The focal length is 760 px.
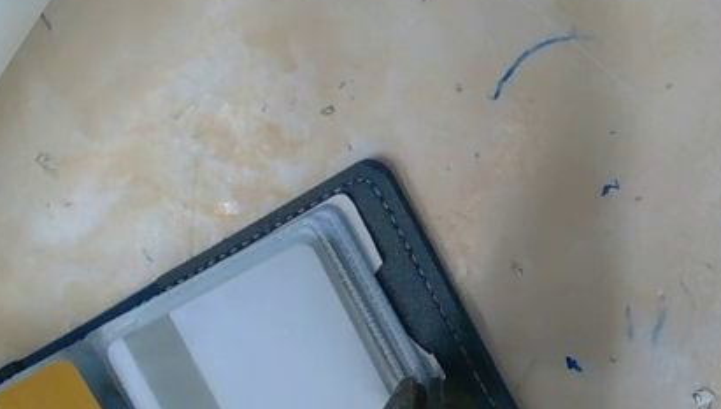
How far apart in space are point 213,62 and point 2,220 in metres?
0.067

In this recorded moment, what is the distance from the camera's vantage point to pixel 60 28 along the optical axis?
0.173 m

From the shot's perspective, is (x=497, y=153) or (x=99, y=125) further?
(x=99, y=125)

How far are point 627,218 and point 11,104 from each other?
135mm

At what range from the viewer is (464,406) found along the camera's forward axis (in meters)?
0.121

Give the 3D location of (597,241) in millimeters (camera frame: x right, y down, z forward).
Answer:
(45, 7, 140)

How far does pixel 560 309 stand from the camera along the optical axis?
0.473ft

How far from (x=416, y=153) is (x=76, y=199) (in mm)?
80

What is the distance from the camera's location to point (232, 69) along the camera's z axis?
161 mm

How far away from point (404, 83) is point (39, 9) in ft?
0.214

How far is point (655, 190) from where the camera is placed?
0.443ft

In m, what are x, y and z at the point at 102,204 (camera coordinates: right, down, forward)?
(-0.056, 0.001, 0.176)

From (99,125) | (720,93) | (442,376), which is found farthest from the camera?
(99,125)

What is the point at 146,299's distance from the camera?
0.174m

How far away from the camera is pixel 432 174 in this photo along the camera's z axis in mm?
149

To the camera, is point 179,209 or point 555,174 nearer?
point 555,174

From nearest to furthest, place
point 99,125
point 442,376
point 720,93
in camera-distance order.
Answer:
point 720,93, point 442,376, point 99,125

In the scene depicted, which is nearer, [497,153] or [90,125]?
[497,153]

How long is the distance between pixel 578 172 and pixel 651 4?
0.032 metres

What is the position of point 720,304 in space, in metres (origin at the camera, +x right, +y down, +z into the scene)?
(0.067, 0.018, 0.133)

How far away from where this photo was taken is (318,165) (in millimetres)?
157

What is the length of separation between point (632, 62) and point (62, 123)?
121mm

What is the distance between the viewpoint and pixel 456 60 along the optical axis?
145 millimetres
